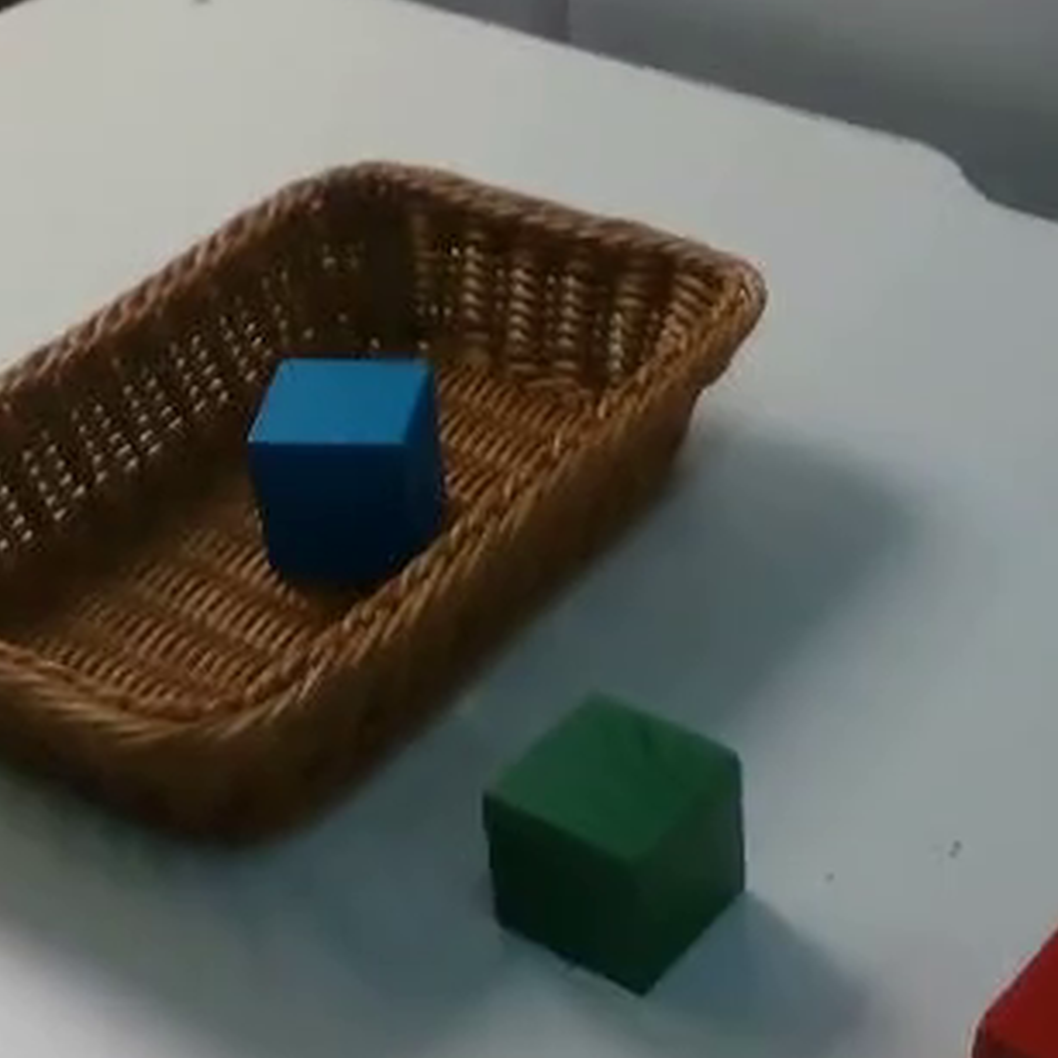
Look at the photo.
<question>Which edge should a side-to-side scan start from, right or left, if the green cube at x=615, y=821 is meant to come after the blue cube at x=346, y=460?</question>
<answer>left</answer>
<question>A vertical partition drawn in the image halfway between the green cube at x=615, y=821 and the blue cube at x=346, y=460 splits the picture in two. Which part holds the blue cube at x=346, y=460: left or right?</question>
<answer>left</answer>
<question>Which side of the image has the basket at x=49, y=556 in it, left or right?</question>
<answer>left</answer>
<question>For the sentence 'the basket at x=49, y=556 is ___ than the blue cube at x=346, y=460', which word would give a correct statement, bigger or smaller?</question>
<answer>bigger</answer>
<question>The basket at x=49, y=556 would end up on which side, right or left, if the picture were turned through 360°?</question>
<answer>left</answer>
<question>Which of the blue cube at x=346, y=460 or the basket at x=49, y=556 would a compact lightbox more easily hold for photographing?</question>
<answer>the blue cube</answer>
